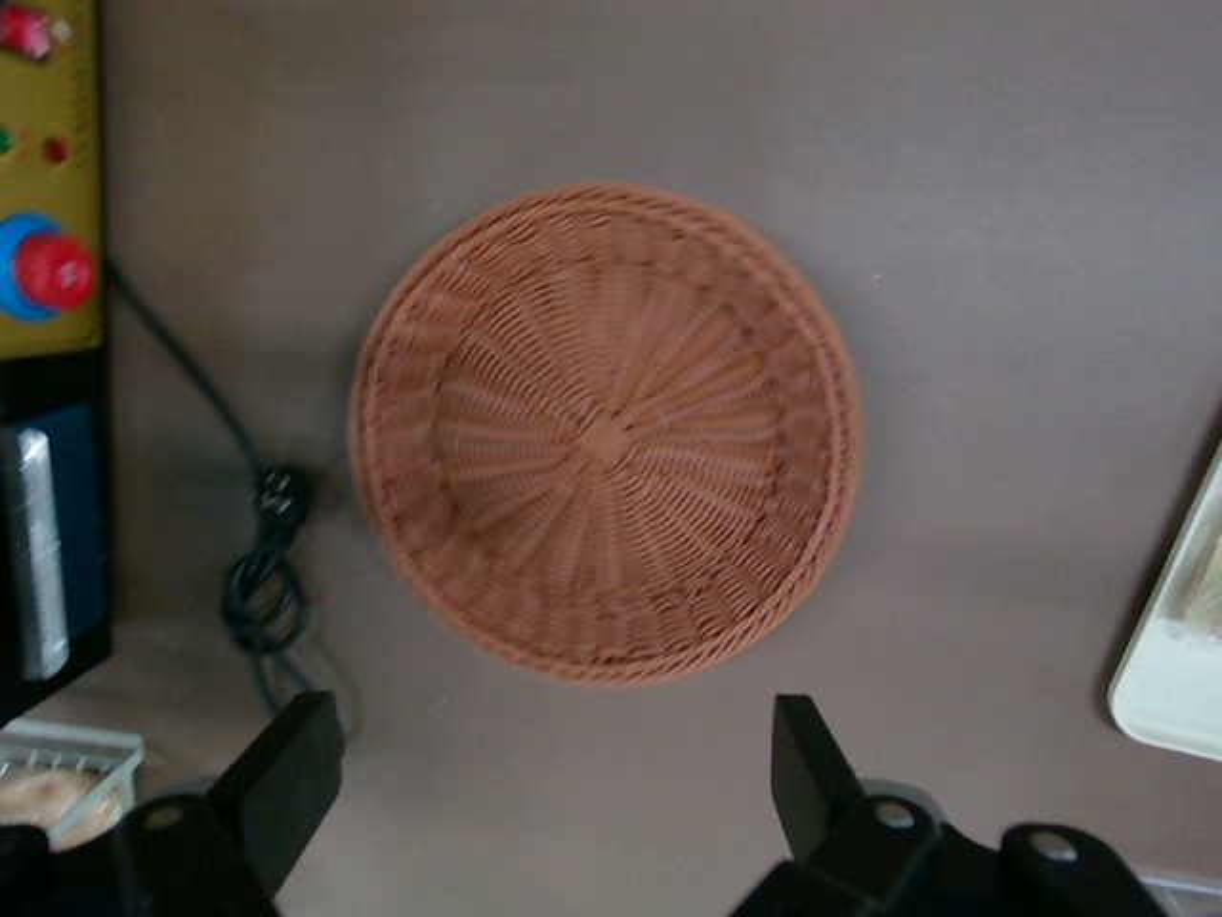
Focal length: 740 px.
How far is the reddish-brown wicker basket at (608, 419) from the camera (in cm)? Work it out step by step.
Real size ≈ 28.9 cm
Opposite edges: (352, 434), (858, 434)
Apparent size = 858 - 352 = 506 px
Depth = focal length × real size / apparent size = 740 × 28.9 / 506 = 42.3 cm
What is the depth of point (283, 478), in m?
0.483
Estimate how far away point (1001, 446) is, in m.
0.456
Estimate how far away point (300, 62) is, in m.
0.437
